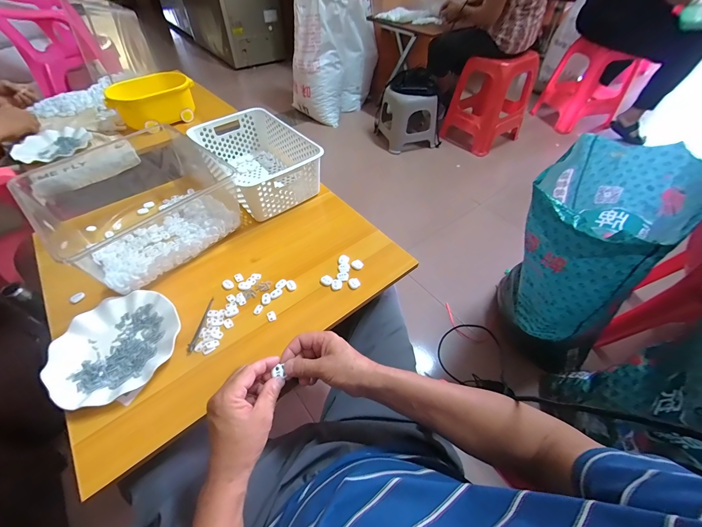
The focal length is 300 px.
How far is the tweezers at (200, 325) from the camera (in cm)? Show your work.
Edges: (213, 299), (188, 353)
Physical span parallel to the image plane ≈ 10.3 cm
Apparent span = √((213 − 188)² + (353 − 299)²) = 60 px
Depth = focal length × physical span / apparent span = 300 × 10.3 / 60 = 51.5 cm
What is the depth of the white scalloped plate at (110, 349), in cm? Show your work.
Edges: (164, 295), (60, 408)
Physical span parallel to the image plane ≈ 24.6 cm
Apparent span = √((164 − 60)² + (408 − 295)²) = 154 px
Depth = focal length × physical span / apparent span = 300 × 24.6 / 154 = 47.9 cm
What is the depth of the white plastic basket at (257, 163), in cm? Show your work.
Edges: (231, 114), (300, 203)
Physical span parallel to the image plane ≈ 27.8 cm
Apparent span = √((300 − 231)² + (203 − 114)²) = 113 px
Depth = focal length × physical span / apparent span = 300 × 27.8 / 113 = 73.8 cm
